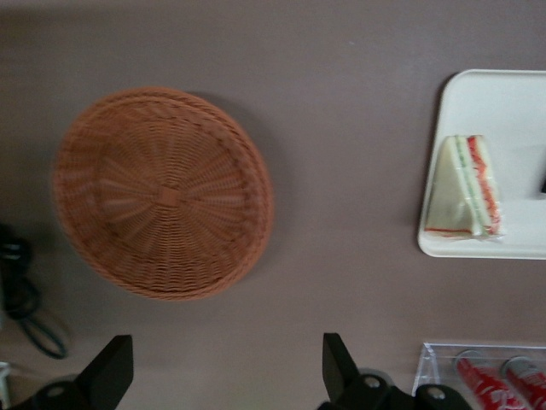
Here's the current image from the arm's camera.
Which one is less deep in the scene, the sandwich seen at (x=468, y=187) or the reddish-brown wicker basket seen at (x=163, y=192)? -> the sandwich
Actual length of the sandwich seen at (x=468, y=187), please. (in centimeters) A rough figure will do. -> around 14cm
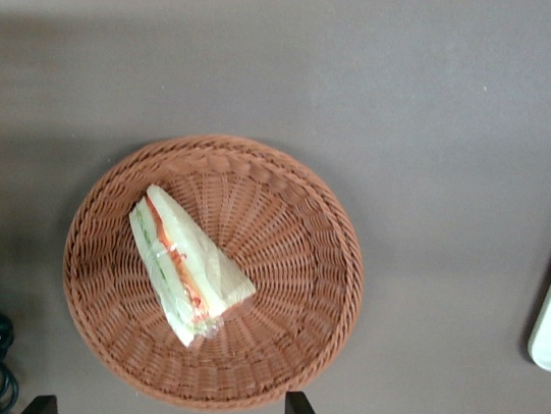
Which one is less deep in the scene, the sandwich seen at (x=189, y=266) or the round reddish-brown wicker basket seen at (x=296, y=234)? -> the sandwich
